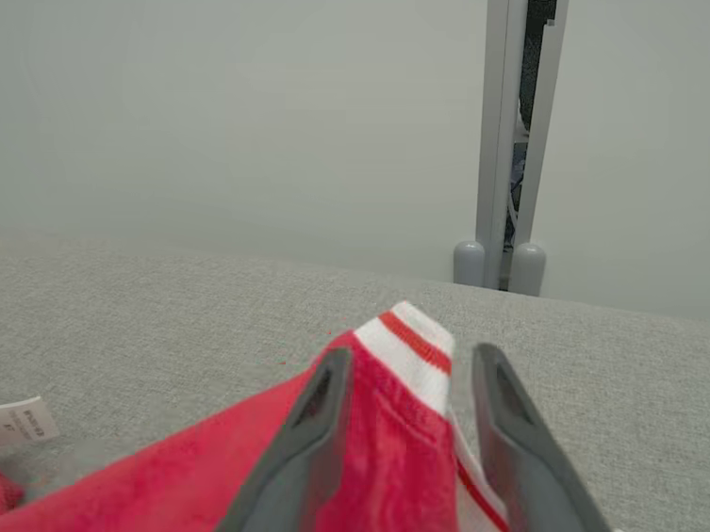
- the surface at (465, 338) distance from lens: 9.7 in.
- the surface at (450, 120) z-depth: 18.6 in.
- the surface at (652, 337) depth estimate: 9.4 in.
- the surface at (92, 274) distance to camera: 13.3 in.
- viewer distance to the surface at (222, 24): 19.8 in.
